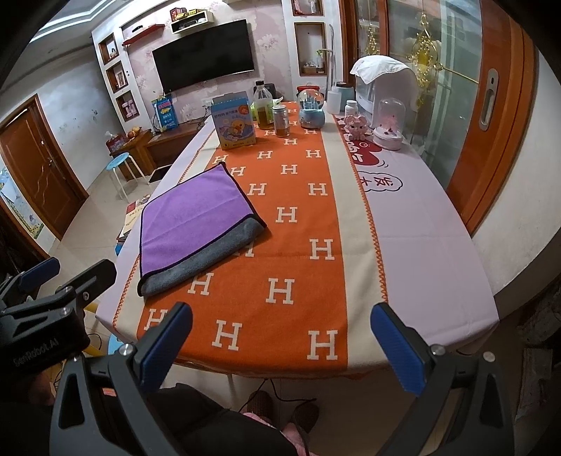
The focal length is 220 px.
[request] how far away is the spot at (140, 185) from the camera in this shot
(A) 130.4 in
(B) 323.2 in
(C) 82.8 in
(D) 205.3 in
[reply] C
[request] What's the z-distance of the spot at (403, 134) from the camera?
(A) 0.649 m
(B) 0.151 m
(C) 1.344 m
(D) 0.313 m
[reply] A
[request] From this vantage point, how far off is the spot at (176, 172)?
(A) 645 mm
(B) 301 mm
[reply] A
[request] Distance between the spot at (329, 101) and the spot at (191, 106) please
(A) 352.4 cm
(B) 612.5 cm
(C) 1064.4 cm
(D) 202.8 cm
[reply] D
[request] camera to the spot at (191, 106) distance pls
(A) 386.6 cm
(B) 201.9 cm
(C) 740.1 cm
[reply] B
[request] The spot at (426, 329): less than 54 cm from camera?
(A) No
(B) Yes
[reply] B
